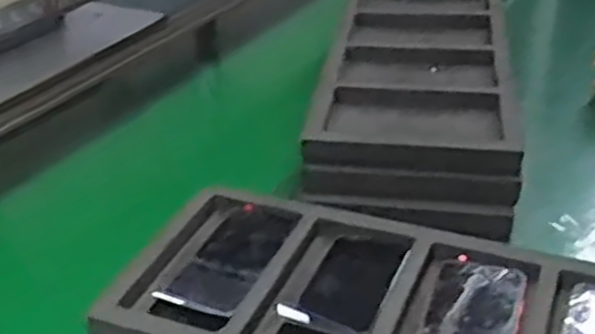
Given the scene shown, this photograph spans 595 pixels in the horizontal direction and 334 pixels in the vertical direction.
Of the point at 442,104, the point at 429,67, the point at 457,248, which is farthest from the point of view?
the point at 429,67

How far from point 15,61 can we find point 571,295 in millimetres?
981

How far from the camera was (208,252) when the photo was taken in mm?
769

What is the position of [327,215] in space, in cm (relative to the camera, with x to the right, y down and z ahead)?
(3.0, 4.9, 79.8)

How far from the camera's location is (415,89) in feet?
2.995

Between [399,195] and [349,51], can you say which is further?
[349,51]

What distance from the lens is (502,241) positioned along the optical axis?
0.757 metres

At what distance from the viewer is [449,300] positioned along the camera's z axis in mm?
698

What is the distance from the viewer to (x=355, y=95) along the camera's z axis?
0.916 metres

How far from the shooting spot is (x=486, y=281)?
2.330 feet

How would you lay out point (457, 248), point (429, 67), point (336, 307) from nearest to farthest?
point (336, 307) → point (457, 248) → point (429, 67)

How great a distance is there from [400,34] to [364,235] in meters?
0.386

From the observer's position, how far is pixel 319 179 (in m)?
0.826

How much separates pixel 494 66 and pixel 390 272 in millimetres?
350

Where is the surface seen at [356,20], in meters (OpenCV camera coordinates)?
(0.083, -0.208, 1.129)

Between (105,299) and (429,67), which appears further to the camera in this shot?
(429,67)

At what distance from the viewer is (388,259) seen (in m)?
0.755

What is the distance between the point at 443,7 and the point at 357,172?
0.385 m

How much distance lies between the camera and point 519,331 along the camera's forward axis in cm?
66.9

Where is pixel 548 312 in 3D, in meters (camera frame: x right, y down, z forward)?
(0.217, 0.126, 0.686)

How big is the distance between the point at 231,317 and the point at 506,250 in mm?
264

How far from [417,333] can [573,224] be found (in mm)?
261

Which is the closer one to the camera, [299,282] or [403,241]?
[299,282]
